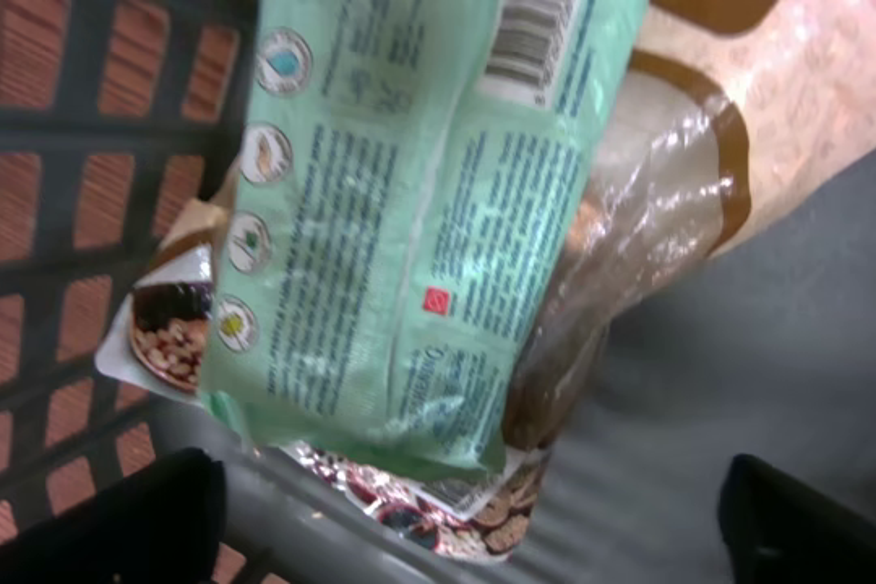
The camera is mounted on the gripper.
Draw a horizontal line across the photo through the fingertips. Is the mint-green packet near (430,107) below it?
no
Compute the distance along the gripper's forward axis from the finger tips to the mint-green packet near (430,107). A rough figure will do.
3 cm
